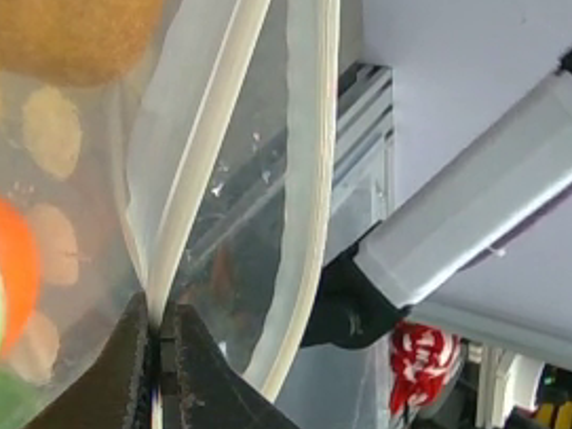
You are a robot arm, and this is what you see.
Operator: How distant is pixel 535,383 from pixel 144,307 in m?
Robot: roughly 1.50 m
Operator: How far does pixel 385,250 sit from pixel 326,288 in m?
Robot: roughly 0.06 m
Operator: How far away from the viewer does pixel 535,383 sit in m?
Robot: roughly 1.53 m
Operator: Compute the depth of pixel 397,358 in camera coordinates. Report lengths in m.
Robot: roughly 1.07 m
